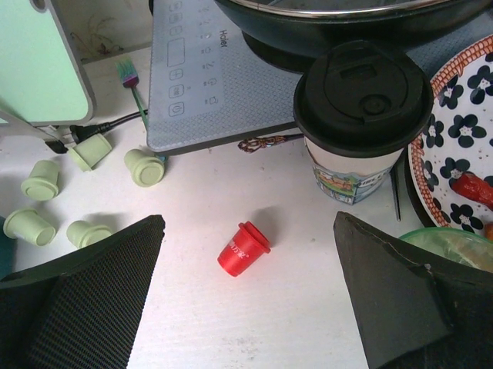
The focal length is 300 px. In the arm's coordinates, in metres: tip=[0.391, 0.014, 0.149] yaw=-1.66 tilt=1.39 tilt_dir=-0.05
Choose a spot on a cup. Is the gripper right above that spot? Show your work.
Cup: at (249, 244)
Spot straight below the gripper: (277, 281)
Offset right in the picture ≈ -0.018 m
Offset up in the picture ≈ 0.025 m
Picture right, in the arm's axes = (cos(yaw), sin(yaw)) = (cos(-1.66), sin(-1.66)) = (-0.089, -0.996)
Picture up, in the arm's axes = (-sin(yaw), cos(yaw)) = (0.996, -0.089)
Move = offset right × picture right + offset up × picture up = -0.018 × (-0.089, -0.996) + 0.025 × (0.996, -0.089) = (0.027, 0.016) m
New position = tip + move = (0.391, 0.014) + (0.027, 0.016) = (0.418, 0.030) m
Length of the move = √(0.027² + 0.016²) = 0.031 m
Lined up (within 0.02 m)? 0.031 ≥ 0.02, so no
